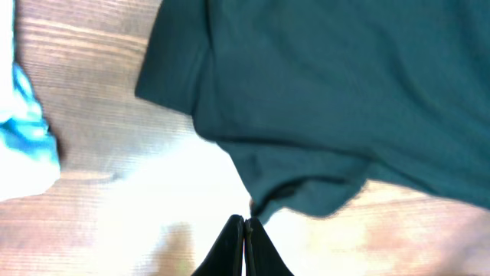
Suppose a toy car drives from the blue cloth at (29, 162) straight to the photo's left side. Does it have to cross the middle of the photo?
no
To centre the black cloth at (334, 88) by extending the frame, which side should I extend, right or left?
right
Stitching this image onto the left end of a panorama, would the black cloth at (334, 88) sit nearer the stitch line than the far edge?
yes
